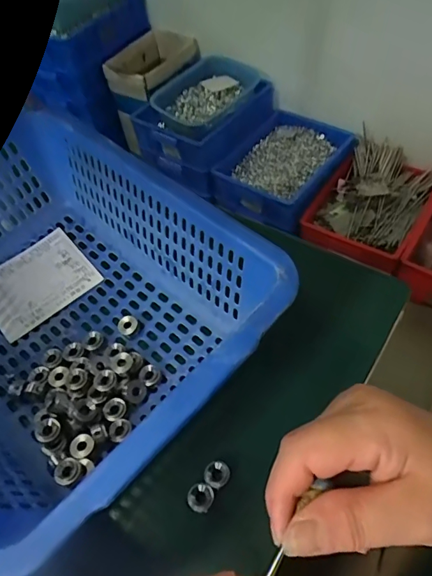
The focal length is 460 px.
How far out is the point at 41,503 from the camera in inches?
13.54

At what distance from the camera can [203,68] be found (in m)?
1.733

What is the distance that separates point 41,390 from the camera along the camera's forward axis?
413 mm

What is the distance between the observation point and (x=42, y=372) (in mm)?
430

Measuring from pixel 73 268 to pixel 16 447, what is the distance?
19.1cm

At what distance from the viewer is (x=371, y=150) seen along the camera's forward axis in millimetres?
1702

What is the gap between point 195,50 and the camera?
6.227 feet

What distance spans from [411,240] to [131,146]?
1.174 m

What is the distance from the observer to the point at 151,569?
354 millimetres

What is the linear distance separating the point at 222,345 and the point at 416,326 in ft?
4.213

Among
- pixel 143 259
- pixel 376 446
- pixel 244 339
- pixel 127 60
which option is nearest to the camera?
pixel 376 446

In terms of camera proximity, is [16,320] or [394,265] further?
[394,265]

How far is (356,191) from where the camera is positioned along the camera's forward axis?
160.0cm

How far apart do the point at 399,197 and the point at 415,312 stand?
0.402m

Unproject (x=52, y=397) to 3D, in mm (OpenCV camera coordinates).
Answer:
(-138, 92, 397)

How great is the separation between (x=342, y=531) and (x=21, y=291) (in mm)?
404

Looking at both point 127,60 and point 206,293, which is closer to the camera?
point 206,293

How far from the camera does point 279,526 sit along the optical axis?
20.8cm

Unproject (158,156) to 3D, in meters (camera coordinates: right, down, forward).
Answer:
(-0.207, -0.474, 1.661)

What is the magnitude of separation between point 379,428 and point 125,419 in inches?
9.62

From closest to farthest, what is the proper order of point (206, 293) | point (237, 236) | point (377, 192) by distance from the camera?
1. point (237, 236)
2. point (206, 293)
3. point (377, 192)

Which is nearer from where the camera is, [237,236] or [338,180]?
[237,236]

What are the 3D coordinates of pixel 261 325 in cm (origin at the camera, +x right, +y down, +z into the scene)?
(3.1, 2.5, 30.8)
